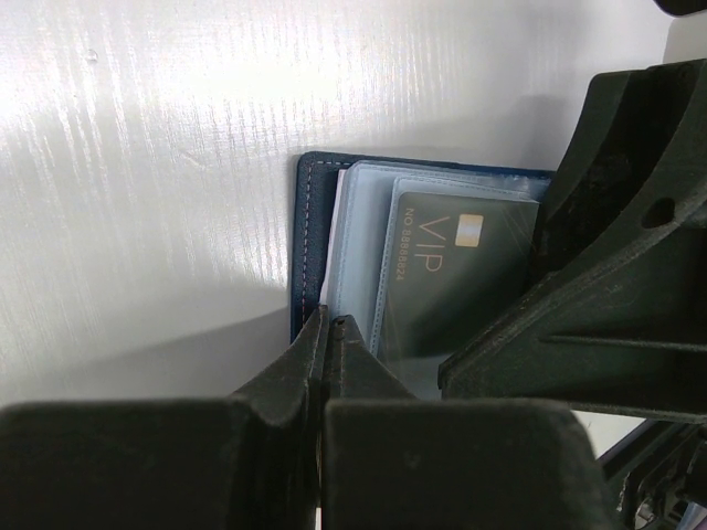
Would you say the spot at (496, 431) is behind the spot at (283, 101), depth-wise, from the camera's view? No.
At what distance from the camera does the spot at (281, 194) appear? Give it in meters. Tell me briefly. It's roughly 0.137 meters from the lens.
What's the camera's distance to the spot at (473, 175)? Give it in meters. Tell me briefly. Depth: 0.151 meters.
Is the spot at (43, 437) nearer to the point the photo was taken from than the spot at (548, 319)? Yes.
How far would I have to move to get from the spot at (548, 319) to the spot at (518, 364) in a straight line? Give it in meters. Tell me briefly. Straight line: 0.016 meters.
Quick sanity check: the spot at (518, 364) more than 0.3 meters out from the camera? No.
how far is the spot at (473, 175) from the spot at (283, 101) in real life
Give it in meters. Tell me briefly. ~0.069 meters
